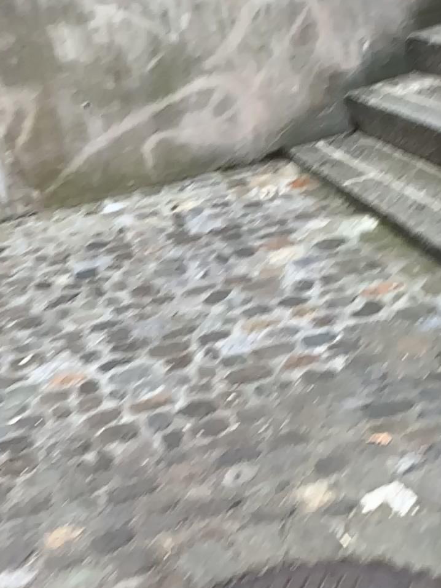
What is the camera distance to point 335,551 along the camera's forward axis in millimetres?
1812

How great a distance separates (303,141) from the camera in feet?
13.0

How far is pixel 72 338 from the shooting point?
2.75 m

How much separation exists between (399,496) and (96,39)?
8.05 ft

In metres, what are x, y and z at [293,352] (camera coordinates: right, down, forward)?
(0.18, 0.15, 2.47)

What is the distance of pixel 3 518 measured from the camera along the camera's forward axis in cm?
207

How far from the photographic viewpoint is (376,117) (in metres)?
3.75

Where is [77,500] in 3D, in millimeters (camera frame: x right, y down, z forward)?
(-300, 431, 2077)

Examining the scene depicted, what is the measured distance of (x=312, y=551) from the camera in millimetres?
1824

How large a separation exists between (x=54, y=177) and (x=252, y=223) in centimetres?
102

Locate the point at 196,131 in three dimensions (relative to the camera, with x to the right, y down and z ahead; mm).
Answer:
(-94, -655, 3935)

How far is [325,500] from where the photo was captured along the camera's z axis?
6.36ft

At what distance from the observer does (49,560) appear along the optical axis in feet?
6.30

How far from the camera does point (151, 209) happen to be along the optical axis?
11.6ft
